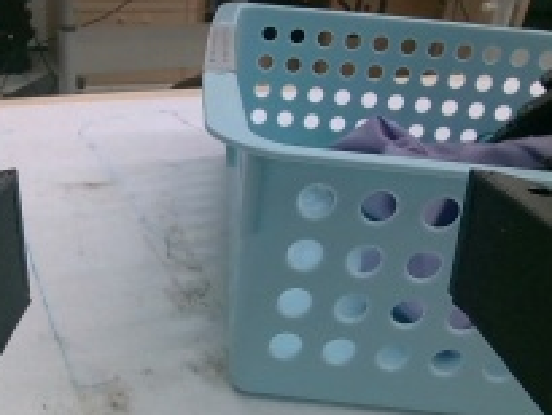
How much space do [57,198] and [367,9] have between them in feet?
8.30

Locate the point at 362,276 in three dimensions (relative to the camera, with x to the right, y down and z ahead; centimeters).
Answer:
(2.2, 1.8, 16.2)

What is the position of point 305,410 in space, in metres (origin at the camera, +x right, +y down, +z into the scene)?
(0.008, 0.061, 0.180)

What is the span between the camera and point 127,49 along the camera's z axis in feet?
6.14

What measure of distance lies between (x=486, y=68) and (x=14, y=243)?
11.85 inches

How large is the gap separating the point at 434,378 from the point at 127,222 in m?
0.15

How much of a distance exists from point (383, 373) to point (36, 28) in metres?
2.85

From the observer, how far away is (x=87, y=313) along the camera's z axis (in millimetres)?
203

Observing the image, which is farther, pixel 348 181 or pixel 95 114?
pixel 95 114

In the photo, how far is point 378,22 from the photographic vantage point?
31.9 cm

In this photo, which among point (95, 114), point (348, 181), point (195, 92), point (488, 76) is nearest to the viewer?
point (348, 181)

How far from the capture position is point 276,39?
318 millimetres

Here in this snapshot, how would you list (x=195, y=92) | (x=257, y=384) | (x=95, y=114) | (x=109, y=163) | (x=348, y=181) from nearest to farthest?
(x=348, y=181) → (x=257, y=384) → (x=109, y=163) → (x=95, y=114) → (x=195, y=92)

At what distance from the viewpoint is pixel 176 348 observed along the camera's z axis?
19.4cm

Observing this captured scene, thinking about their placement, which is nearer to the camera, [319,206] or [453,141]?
[319,206]

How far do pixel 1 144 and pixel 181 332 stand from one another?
0.18 metres

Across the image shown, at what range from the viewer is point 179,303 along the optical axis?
0.22 m

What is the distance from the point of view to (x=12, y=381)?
6.69 inches

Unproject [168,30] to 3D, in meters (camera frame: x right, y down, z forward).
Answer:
(-0.361, -0.589, 1.912)

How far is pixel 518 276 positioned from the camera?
93 mm

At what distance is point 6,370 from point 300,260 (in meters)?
0.10

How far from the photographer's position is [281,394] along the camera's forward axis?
0.595ft

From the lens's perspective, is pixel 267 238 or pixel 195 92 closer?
pixel 267 238
